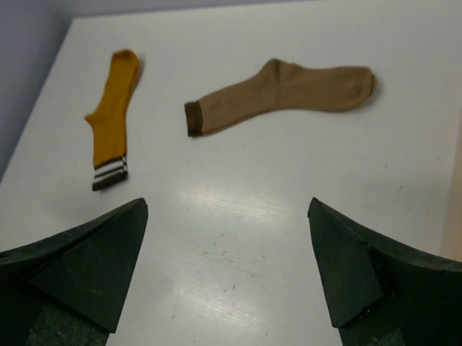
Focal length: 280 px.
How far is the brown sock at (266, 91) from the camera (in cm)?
46.5
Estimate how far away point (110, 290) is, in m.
0.109
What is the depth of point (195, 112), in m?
0.517
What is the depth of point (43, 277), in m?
0.072
